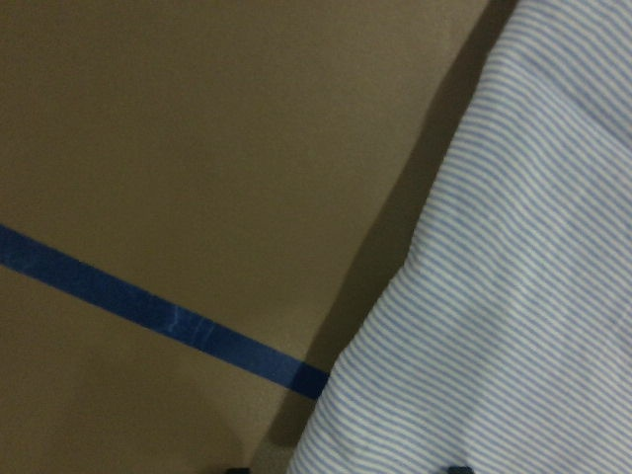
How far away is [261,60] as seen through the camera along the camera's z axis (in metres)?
0.123

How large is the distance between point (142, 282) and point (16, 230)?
34 mm

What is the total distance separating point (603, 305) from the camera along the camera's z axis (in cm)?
15.4

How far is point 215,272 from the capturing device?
0.132m

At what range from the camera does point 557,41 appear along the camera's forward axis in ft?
0.436

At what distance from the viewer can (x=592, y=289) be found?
0.152 m

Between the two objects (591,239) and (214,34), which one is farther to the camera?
(591,239)

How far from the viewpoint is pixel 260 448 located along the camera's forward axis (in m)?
0.146

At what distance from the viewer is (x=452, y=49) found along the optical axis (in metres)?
0.135

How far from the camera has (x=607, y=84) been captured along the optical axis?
13.8 centimetres

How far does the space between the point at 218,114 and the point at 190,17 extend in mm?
25

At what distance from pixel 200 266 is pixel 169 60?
0.182ft

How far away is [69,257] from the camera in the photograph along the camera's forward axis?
0.404ft

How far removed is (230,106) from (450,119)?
6.6 centimetres

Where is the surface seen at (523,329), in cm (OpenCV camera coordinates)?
(6.7, 2.9, 14.7)

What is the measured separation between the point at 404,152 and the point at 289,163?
35mm

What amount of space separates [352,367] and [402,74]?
87 mm

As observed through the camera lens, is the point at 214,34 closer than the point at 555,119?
Yes

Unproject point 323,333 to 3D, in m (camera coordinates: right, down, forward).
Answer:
(0.002, 0.029, 0.143)

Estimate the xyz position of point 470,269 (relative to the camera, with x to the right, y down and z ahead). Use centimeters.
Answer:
(4.7, 0.9, 14.0)
